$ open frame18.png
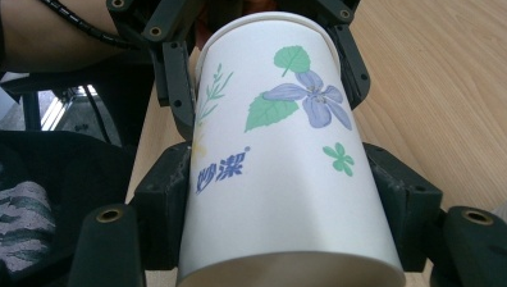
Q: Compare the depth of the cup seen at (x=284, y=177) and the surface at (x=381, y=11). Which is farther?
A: I think the surface at (x=381, y=11).
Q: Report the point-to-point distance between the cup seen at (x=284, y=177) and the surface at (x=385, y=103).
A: approx 25.0 centimetres
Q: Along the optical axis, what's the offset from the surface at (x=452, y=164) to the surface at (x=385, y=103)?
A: Roughly 4.9 centimetres farther from the camera.
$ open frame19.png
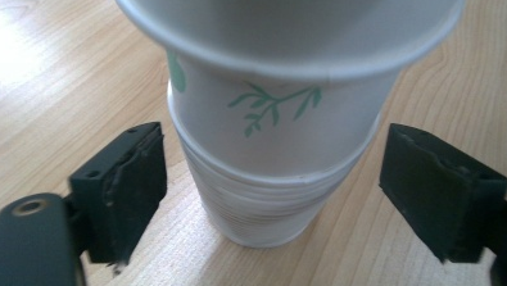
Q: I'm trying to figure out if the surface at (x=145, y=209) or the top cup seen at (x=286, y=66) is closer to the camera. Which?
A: The top cup seen at (x=286, y=66) is closer.
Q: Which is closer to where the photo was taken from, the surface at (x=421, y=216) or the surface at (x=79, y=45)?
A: The surface at (x=421, y=216), by the look of it.
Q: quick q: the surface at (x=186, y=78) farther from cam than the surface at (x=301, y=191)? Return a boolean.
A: False
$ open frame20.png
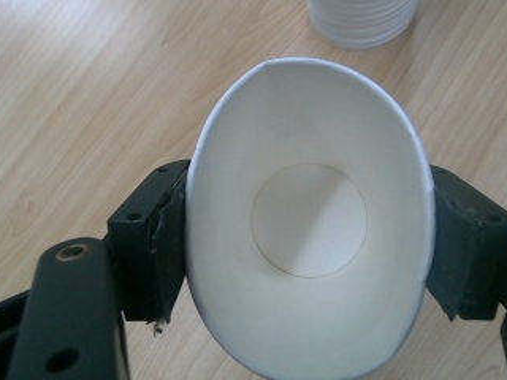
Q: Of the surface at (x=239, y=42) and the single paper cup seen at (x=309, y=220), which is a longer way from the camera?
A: That would be the surface at (x=239, y=42).
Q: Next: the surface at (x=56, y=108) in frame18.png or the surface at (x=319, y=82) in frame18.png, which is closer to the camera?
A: The closer one is the surface at (x=319, y=82) in frame18.png.
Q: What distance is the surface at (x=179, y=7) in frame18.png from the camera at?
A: The surface at (x=179, y=7) in frame18.png sits about 13.0 centimetres away.
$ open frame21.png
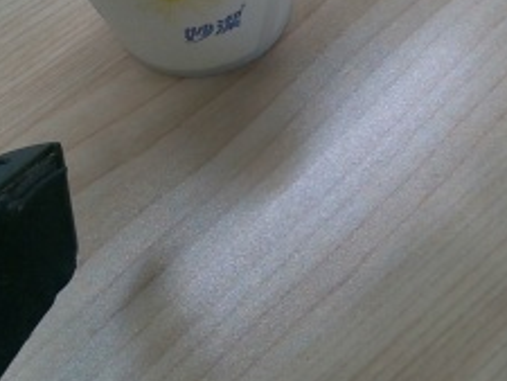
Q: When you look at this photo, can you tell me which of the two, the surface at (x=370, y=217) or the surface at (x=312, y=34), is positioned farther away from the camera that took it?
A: That's the surface at (x=312, y=34).
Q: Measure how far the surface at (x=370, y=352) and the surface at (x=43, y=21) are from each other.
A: Estimated: 13.3 centimetres.
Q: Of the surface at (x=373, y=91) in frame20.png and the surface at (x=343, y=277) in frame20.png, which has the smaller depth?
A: Should be the surface at (x=373, y=91) in frame20.png.
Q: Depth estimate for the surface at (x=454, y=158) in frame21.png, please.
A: Close to 11.7 centimetres.
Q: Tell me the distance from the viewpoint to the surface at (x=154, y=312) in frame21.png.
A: It's 11.4 centimetres away.
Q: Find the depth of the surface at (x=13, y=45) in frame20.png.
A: Somewhere near 31.0 centimetres.
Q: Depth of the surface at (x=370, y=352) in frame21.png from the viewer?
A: Close to 10.4 centimetres.
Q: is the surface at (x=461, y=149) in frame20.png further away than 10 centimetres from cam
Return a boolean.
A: True
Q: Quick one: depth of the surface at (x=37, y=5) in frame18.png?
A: Depth: 29.2 centimetres.
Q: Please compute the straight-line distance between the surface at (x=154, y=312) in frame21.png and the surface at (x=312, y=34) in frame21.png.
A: Close to 8.5 centimetres.
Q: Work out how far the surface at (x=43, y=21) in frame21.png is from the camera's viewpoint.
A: It's roughly 15.1 centimetres from the lens.
